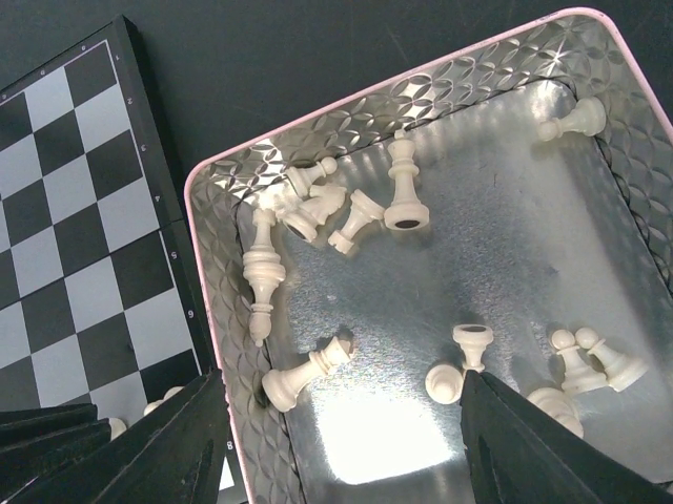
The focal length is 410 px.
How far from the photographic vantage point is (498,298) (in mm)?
176

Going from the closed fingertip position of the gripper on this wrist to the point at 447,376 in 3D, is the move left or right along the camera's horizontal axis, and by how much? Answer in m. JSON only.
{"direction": "right", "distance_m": 0.045}

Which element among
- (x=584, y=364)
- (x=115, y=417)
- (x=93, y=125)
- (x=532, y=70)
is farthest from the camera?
(x=93, y=125)

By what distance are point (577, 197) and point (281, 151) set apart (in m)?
0.130

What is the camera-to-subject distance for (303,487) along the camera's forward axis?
0.607 feet

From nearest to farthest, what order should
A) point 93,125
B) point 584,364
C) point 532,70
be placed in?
1. point 584,364
2. point 532,70
3. point 93,125

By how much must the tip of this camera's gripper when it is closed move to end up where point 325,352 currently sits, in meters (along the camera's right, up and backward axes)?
(-0.006, -0.010, -0.086)

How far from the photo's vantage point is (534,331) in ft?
0.559

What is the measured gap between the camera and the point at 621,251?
0.545 feet

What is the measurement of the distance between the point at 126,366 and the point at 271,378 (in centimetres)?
8.0

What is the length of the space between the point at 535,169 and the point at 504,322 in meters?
0.069

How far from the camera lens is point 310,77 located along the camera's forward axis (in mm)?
220

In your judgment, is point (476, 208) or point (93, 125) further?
point (93, 125)

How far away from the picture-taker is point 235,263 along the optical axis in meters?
0.194

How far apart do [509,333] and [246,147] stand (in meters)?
0.135

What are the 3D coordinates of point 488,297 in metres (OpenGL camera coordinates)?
(0.067, -0.019, -0.177)

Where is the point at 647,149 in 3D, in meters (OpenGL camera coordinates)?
(0.111, 0.037, -0.143)

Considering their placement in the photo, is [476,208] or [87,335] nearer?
[476,208]

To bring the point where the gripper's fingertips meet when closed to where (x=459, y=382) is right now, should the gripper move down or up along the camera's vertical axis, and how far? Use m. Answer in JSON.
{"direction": "down", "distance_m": 0.020}

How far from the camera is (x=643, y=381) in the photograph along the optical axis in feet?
0.515

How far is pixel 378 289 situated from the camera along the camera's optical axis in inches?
7.49

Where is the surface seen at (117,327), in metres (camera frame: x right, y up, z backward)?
(-0.110, -0.038, -0.209)

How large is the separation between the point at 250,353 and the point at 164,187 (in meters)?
0.101

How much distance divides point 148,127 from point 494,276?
0.637 feet

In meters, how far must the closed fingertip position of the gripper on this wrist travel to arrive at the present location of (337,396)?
0.097

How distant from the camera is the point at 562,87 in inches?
7.15

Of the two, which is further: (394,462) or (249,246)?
(249,246)
